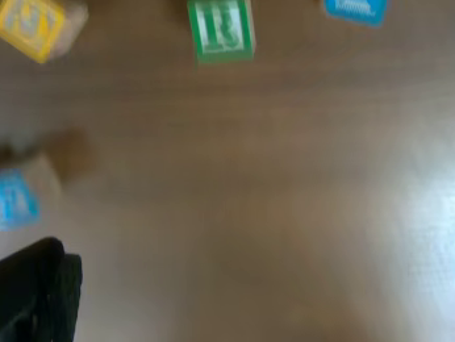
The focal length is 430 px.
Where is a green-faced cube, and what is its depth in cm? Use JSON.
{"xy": [218, 12], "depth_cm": 22.4}
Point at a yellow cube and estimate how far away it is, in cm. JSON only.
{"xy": [40, 17], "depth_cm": 22.3}
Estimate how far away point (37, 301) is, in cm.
8.0
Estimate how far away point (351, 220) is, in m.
0.297
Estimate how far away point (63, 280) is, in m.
0.088
